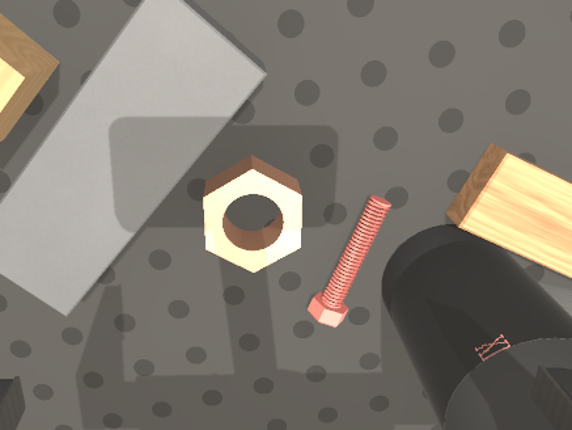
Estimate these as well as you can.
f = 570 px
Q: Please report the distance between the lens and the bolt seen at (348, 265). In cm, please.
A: 20.7 centimetres or so.
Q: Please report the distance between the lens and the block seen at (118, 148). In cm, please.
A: 16.7 centimetres or so.
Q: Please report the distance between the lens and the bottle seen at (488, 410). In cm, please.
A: 13.7 centimetres or so.
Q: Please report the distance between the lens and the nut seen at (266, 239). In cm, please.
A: 20.0 centimetres or so.
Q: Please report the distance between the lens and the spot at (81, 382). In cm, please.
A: 22.8 centimetres or so.
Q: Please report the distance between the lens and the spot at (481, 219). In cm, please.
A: 19.9 centimetres or so.
